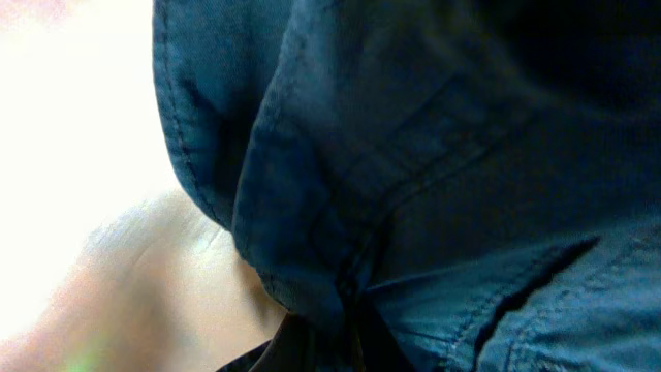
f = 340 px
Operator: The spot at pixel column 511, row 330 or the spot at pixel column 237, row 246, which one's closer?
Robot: The spot at pixel column 237, row 246, it seems.
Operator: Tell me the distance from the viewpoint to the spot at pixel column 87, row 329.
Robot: About 11.0 centimeters from the camera.
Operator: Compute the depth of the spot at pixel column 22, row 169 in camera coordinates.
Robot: Somewhere near 8.1 centimeters.
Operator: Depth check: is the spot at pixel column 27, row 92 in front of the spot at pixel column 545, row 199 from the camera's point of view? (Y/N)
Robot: Y.
